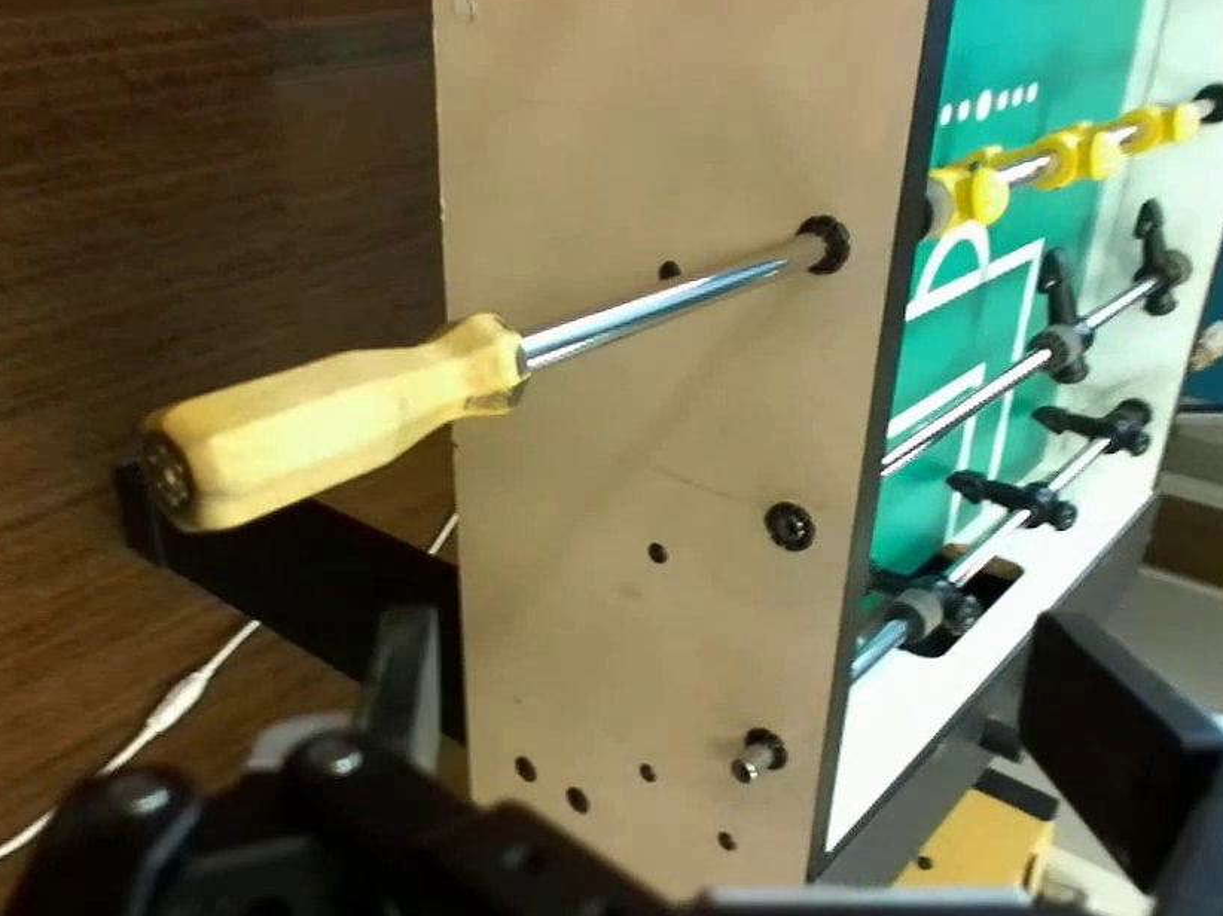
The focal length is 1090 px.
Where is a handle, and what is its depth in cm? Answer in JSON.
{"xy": [271, 439], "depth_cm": 29.3}
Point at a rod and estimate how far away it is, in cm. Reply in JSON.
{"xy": [569, 338], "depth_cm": 38.6}
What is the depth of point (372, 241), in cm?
140.1
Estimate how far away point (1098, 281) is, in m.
1.048
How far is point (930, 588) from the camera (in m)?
0.797
